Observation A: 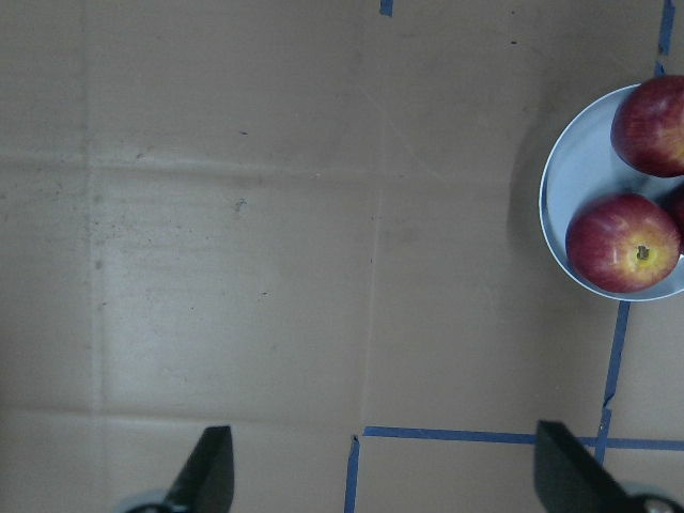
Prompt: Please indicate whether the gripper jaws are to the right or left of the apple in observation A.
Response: left

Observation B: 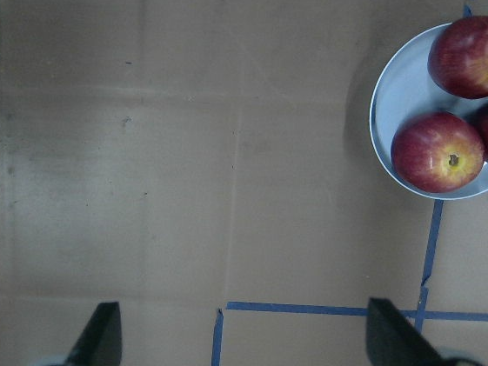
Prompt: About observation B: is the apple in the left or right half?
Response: right

